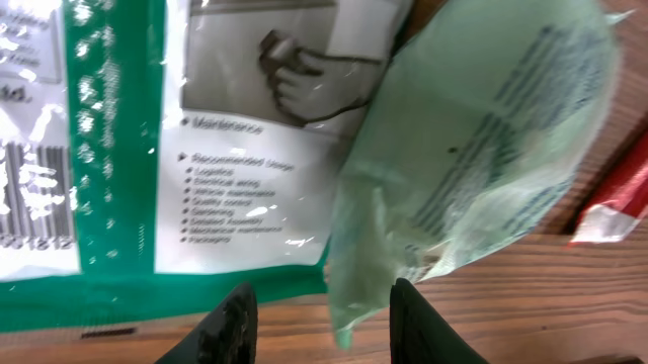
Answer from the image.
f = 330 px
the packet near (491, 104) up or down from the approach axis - up
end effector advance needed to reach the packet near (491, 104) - 0.6 cm
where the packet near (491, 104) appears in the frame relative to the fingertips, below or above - above
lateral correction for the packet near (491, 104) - right
